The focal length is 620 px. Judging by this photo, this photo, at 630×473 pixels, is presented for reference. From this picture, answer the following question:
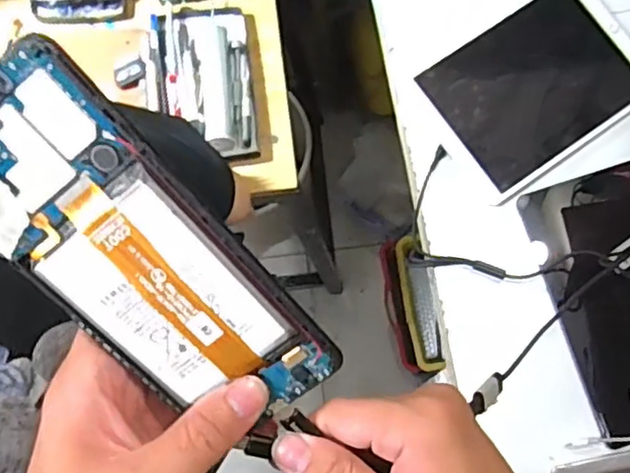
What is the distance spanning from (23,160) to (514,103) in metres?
0.532

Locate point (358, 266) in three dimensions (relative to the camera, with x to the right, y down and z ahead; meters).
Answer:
(0.107, 0.072, 1.381)

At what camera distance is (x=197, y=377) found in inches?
10.48

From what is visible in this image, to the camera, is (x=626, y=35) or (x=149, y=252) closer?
(x=149, y=252)

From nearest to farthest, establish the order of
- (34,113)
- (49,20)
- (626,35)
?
(34,113) → (626,35) → (49,20)

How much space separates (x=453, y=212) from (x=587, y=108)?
18.2cm

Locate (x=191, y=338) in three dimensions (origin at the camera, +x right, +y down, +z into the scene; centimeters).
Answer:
(-4.8, 4.3, 26.1)

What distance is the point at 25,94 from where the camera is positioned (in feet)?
0.783

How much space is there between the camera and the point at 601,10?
0.670 meters

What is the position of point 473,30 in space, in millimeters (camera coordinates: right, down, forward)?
(177, -218, 688)

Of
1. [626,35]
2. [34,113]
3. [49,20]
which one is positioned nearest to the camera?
[34,113]

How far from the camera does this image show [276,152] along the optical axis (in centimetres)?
78.7

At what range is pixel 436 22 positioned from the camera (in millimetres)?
702

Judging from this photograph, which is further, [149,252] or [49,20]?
[49,20]

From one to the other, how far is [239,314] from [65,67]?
0.103m

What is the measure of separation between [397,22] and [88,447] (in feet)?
1.939

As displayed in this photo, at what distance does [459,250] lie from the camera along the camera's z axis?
63.8 centimetres

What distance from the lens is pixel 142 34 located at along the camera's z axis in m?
0.827

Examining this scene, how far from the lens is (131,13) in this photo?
84.0cm

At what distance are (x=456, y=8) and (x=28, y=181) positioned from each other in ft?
1.871

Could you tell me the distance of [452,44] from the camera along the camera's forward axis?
0.684 meters

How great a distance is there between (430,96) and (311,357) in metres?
0.469

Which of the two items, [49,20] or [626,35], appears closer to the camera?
[626,35]
